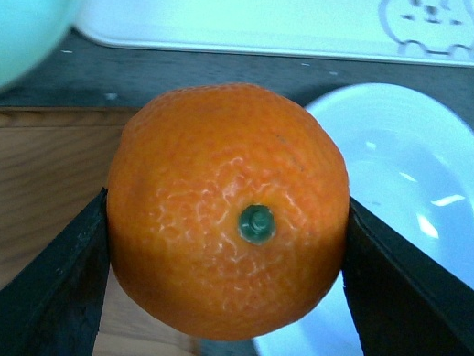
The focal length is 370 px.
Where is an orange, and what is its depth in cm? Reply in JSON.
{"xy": [228, 210], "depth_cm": 7.9}
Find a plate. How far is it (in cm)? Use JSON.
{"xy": [402, 192], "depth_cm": 25.3}
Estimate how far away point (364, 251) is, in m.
0.083
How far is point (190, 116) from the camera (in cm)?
8.8
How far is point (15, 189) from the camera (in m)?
0.179
